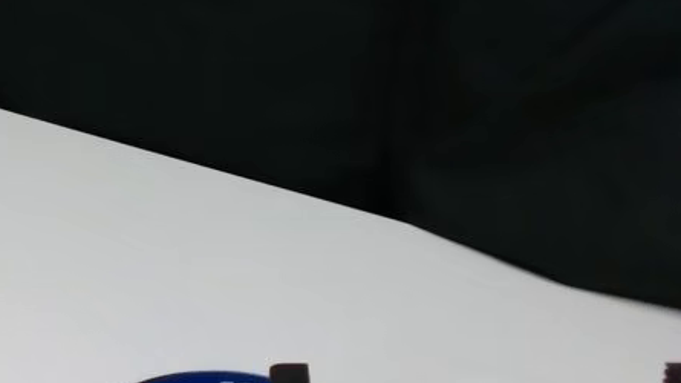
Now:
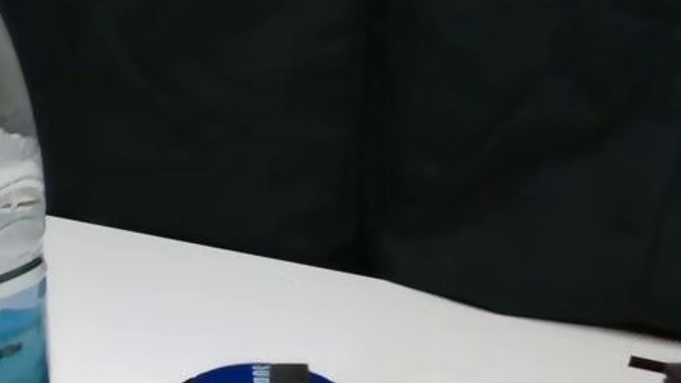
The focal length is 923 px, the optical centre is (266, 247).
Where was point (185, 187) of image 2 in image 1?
[152, 78]
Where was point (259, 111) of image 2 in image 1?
out of view
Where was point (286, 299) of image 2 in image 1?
[277, 244]
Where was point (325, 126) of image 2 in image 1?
[348, 7]
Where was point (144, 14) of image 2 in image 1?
out of view
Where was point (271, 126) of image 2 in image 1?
[274, 1]
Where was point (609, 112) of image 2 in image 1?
out of view
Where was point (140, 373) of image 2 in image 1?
[54, 350]
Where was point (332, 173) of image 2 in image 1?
[352, 75]
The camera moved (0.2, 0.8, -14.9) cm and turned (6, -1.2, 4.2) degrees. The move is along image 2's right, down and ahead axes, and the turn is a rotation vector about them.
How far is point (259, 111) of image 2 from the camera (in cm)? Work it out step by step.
Match in image 1: out of view, so can't triangulate
Depth: about 57.5 cm
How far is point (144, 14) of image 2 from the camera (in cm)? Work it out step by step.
Match in image 1: out of view, so can't triangulate
Depth: about 56.5 cm
